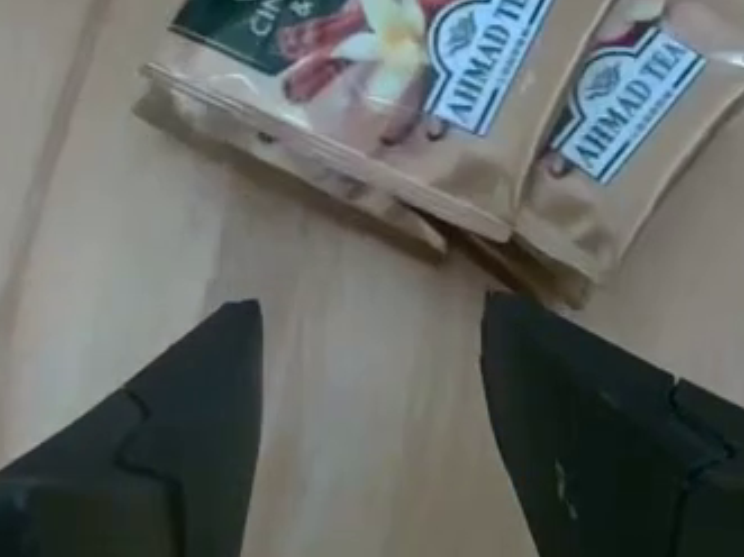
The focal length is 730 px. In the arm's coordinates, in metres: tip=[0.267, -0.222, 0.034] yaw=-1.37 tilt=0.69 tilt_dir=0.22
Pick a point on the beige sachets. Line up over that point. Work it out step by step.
Beige sachets: at (416, 46)
Going straight down, the gripper lands at: (353, 348)
Error right in the picture: about 0.011 m
Error up in the picture: about 0.050 m
Picture right, in the arm's axes = (cos(yaw), sin(yaw)) = (cos(-1.37), sin(-1.37)) = (0.199, -0.980)
Picture up, in the arm's axes = (-sin(yaw), cos(yaw)) = (0.980, 0.199)
Move = error right * picture right + error up * picture up = 0.011 * (0.199, -0.980) + 0.050 * (0.980, 0.199) = (0.051, -0.001) m
Goal = tip + move = (0.267, -0.222) + (0.051, -0.001) = (0.318, -0.223) m
Distance to move = sqrt(0.051^2 + (-0.001)^2) = 0.051 m
Lined up before moving (within 0.02 m)? 0.051 >= 0.02, so no
